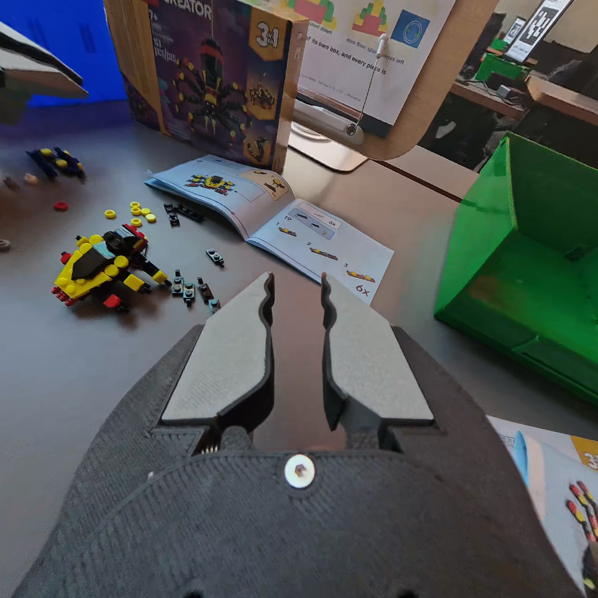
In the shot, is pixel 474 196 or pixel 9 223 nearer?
pixel 9 223

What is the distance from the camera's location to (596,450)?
0.638 feet

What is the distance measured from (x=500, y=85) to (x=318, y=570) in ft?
6.506

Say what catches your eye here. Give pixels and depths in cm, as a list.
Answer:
- open instruction booklet (268, 226): 25.9 cm
- green bin (533, 275): 32.6 cm

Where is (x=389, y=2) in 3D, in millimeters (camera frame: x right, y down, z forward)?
(94, -308, 260)

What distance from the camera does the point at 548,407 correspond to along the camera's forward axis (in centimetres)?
21.0

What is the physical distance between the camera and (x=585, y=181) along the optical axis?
323mm

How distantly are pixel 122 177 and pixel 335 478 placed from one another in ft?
1.069

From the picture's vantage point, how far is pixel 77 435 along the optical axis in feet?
0.435

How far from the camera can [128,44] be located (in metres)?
0.266

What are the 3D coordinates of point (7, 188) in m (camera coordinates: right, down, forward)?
(-0.253, -0.096, 0.218)

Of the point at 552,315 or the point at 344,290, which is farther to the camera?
the point at 552,315

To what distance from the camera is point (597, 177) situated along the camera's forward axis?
12.45 inches

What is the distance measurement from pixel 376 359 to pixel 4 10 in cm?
44.7

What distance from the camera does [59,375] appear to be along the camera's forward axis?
147 mm

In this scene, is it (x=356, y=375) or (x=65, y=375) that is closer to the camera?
(x=356, y=375)

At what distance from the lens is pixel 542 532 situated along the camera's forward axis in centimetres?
4.5

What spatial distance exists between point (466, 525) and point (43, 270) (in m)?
0.262
